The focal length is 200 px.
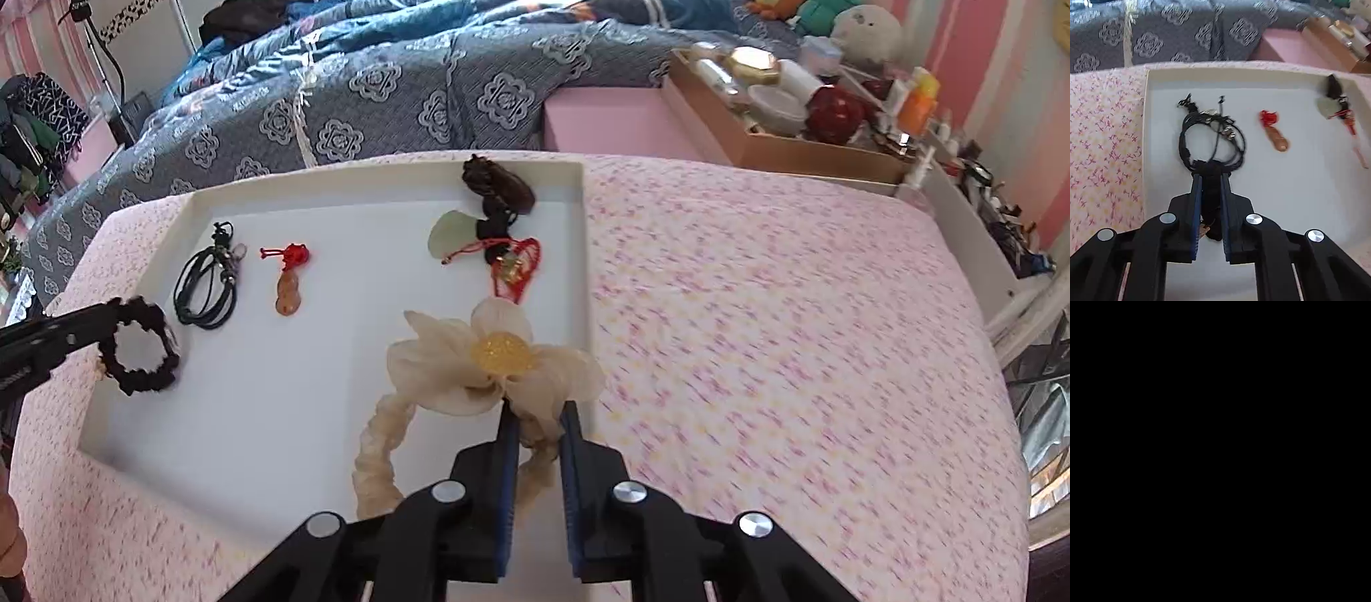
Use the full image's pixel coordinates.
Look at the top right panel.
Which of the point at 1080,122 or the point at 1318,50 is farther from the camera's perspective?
the point at 1318,50

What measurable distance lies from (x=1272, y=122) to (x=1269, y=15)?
463 mm

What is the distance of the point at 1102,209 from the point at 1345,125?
0.331m

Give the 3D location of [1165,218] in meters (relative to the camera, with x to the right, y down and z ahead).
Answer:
(-0.022, 0.028, 0.077)

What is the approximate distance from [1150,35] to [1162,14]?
0.213 feet

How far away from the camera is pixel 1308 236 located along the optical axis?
0.067 m

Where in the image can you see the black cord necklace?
(1210, 132)

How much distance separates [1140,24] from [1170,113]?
0.362 metres

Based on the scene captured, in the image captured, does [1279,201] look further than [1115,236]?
Yes

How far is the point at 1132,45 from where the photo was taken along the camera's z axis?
44.5 cm

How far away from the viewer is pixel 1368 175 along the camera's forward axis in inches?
9.11

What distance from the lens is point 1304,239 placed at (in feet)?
0.227

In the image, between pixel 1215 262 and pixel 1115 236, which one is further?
pixel 1215 262

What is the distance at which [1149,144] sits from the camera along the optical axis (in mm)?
195

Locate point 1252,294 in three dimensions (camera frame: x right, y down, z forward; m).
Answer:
(0.031, 0.133, 0.148)

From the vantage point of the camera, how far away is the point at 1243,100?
0.246 m

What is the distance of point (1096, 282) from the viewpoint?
1.65 inches

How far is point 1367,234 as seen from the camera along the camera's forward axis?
190 mm
